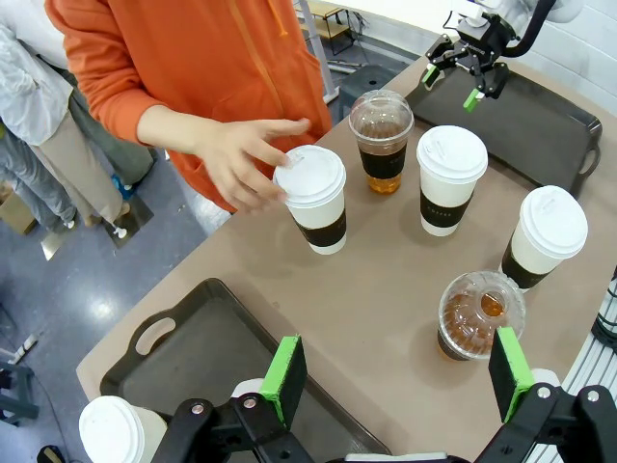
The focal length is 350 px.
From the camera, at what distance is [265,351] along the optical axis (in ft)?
1.587

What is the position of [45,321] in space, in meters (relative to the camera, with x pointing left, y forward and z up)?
(1.613, 1.672, -0.522)

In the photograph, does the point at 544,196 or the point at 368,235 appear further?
the point at 368,235

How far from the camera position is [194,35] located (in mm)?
459

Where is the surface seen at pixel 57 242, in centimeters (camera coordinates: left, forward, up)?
(172.7, 197.1, -4.1)

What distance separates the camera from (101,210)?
1.736 metres

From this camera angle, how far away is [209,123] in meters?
0.417

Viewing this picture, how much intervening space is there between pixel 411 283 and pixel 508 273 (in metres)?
0.143

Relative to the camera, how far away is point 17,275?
193.0 centimetres

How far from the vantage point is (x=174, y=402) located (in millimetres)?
465

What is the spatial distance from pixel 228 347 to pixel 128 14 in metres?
0.525

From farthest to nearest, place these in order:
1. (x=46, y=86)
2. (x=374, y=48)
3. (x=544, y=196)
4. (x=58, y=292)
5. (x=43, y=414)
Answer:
1. (x=374, y=48)
2. (x=58, y=292)
3. (x=43, y=414)
4. (x=46, y=86)
5. (x=544, y=196)

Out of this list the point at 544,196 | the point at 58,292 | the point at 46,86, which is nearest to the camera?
the point at 544,196

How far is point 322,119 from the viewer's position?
70.8 centimetres

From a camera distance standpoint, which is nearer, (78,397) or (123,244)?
(78,397)

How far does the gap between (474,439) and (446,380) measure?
94 millimetres

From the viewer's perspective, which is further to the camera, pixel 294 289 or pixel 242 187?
pixel 294 289

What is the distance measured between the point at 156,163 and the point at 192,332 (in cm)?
185.4

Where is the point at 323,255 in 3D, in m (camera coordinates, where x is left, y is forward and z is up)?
(-0.023, 0.546, -0.029)

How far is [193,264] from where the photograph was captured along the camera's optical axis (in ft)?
1.914

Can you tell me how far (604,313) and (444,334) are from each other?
1.494 feet

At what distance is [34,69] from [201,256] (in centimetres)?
130.8

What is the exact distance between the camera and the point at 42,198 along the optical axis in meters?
1.763
